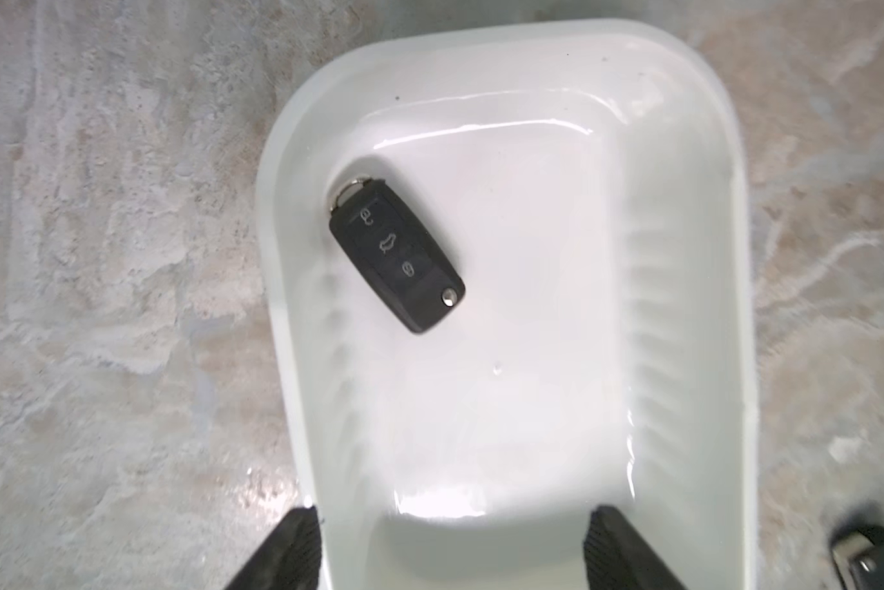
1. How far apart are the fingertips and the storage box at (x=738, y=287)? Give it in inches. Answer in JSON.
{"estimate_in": 5.2}
